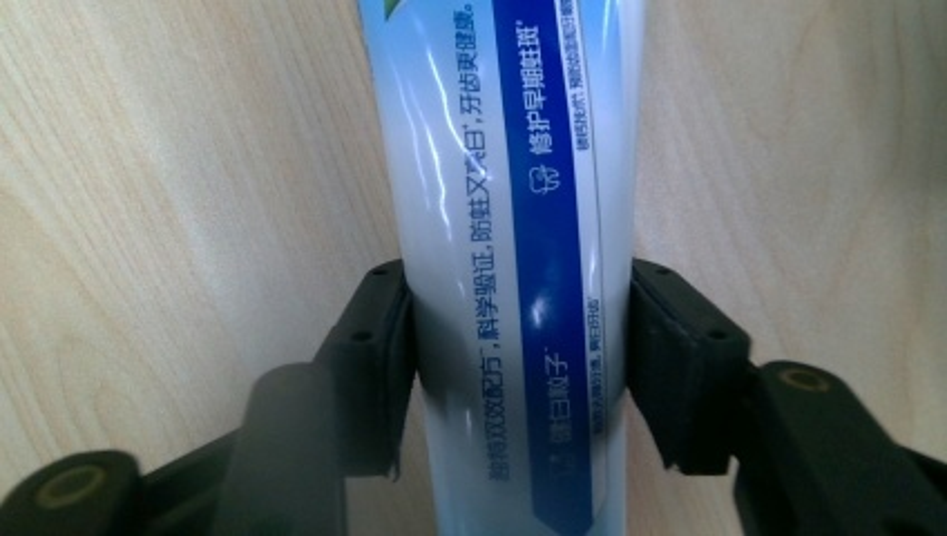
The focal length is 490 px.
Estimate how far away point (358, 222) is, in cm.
10.5
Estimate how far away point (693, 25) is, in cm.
9.7
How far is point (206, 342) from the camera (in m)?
0.110
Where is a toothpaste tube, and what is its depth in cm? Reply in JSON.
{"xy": [514, 257], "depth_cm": 6.9}
